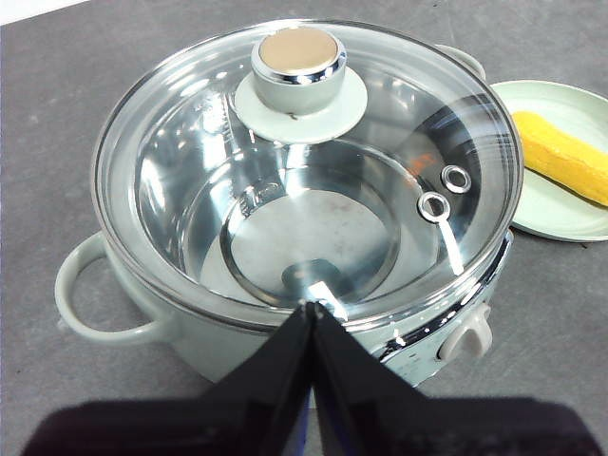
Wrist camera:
Distance of the spot at (x=527, y=91) from the lens? -> about 46.5 cm
Estimate the depth separation of the spot at (x=572, y=332) relative to the spot at (x=327, y=337). -> about 22.3 cm
Please determine how far apart the spot at (x=538, y=368) and the spot at (x=327, y=337) are. -> about 27.4 cm
Let me know the depth of the spot at (x=527, y=368). -> about 31.4 cm
